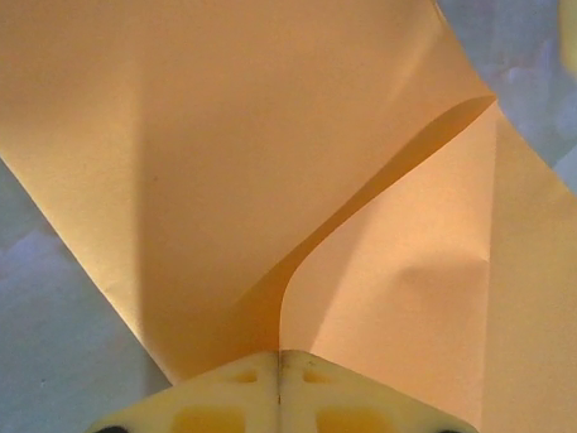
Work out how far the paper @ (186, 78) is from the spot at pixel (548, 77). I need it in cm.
10.0 cm
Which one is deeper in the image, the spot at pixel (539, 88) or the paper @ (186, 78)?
the spot at pixel (539, 88)
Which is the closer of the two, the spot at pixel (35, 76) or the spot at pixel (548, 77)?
the spot at pixel (35, 76)
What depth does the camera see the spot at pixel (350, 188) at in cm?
10.6 cm
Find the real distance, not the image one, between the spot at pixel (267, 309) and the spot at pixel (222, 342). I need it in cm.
1.0 cm
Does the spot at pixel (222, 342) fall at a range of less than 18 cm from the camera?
yes
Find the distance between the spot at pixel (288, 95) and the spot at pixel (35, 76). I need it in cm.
4.7 cm
